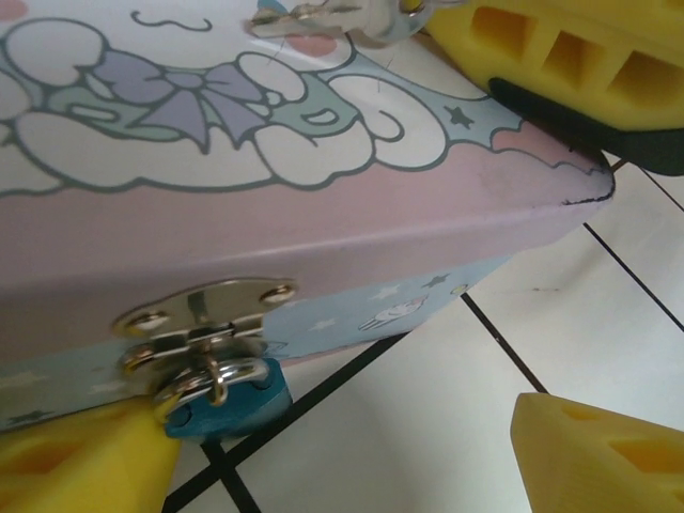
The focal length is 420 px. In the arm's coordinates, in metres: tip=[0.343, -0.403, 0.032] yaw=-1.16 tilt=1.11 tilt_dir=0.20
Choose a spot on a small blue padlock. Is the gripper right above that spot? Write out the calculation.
Small blue padlock: pixel (254, 401)
Where the gripper would land: (312, 434)
Offset right in the picture ≈ -0.020 m
Offset up in the picture ≈ 0.001 m
Picture right, in the arm's axes = (cos(yaw), sin(yaw)) = (cos(-1.16), sin(-1.16)) = (0.399, -0.917)
Picture up, in the arm's axes = (-sin(yaw), cos(yaw)) = (0.917, 0.399)
Move = offset right × picture right + offset up × picture up = -0.020 × (0.399, -0.917) + 0.001 × (0.917, 0.399) = (-0.007, 0.019) m
Target = tip + move = (0.343, -0.403) + (-0.007, 0.019) = (0.336, -0.384) m
Length of the move = √((-0.007)² + 0.019²) = 0.02025 m
Lined up (within 0.02 m)? 0.02025 ≥ 0.02, so no
